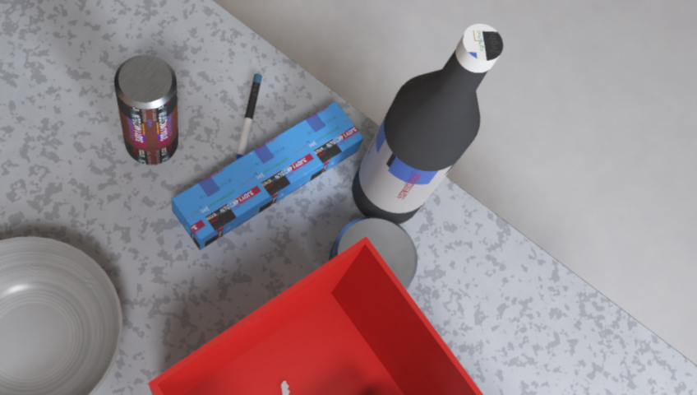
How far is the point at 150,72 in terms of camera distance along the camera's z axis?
702 millimetres

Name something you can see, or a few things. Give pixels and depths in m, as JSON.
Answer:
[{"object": "can", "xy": [148, 108], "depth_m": 0.694}, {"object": "box", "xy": [265, 174], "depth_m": 0.794}, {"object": "bottle", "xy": [426, 131], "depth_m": 0.652}, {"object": "pen", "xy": [249, 115], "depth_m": 0.843}]

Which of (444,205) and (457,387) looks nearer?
(457,387)

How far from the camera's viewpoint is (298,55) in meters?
1.630

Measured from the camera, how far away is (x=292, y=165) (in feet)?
2.634

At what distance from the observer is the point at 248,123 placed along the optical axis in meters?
0.840

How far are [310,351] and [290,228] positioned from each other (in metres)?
0.126

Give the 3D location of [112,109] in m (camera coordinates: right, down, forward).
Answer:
(-0.242, -0.089, 0.827)

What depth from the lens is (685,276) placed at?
1.617 meters

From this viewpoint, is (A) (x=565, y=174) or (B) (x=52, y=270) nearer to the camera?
(B) (x=52, y=270)

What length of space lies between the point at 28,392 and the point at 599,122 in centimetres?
132.5

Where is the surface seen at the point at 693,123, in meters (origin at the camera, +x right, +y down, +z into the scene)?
(0.746, -0.159, 1.751)

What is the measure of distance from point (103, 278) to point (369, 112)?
3.149 feet

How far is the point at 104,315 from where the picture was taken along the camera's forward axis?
28.89 inches

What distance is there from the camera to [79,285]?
0.744 metres

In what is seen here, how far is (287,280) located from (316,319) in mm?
49

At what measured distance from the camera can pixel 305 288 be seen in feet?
2.120

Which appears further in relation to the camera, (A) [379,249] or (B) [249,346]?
(A) [379,249]
